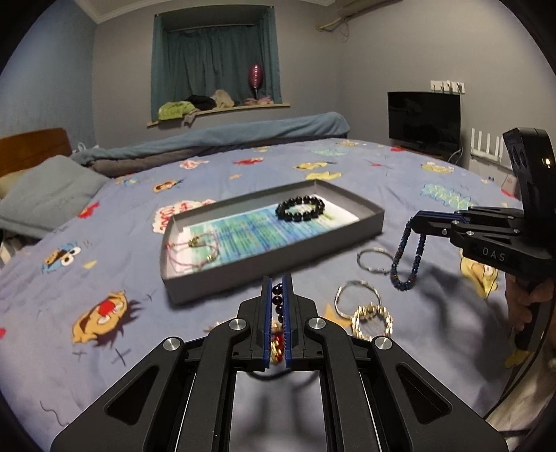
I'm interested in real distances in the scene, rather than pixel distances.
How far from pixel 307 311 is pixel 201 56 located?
10.426 ft

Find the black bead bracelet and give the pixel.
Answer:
(300, 213)

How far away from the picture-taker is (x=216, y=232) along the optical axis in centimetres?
33.9

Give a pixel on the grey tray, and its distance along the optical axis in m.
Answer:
(278, 268), 0.232 m

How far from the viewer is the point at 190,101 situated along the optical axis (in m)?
1.951

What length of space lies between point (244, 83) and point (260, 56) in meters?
0.454

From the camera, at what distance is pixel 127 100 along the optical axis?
151.4 cm

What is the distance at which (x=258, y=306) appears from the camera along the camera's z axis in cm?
9.0

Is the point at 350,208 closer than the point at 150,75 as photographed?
Yes

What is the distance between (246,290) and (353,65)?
262.5 cm

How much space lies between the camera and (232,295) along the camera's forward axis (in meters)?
0.214

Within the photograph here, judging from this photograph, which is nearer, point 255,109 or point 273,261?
point 273,261

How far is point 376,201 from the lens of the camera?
0.381 m

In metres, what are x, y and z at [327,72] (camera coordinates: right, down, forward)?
(0.614, -1.950, 2.081)

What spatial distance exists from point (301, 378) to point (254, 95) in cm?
307.3

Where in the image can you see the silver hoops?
[358, 295]

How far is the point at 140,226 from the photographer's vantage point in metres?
0.383

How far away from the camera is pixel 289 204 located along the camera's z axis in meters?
0.393

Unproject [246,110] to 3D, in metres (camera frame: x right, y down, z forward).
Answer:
(-0.346, -1.314, 2.088)

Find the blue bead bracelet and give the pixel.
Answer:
[406,257]

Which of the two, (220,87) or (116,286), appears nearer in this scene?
(116,286)
